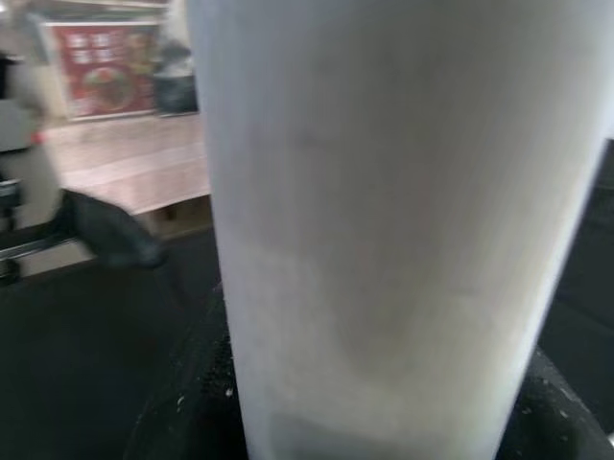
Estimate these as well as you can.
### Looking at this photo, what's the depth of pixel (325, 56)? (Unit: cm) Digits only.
4.3

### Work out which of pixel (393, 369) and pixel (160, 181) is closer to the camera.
pixel (393, 369)

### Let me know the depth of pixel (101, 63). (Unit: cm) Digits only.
55.1

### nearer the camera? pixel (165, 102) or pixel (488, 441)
pixel (488, 441)

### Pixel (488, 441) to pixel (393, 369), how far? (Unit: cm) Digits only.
2.4

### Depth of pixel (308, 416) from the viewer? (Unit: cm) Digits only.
6.1

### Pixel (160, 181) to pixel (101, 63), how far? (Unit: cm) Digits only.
19.0

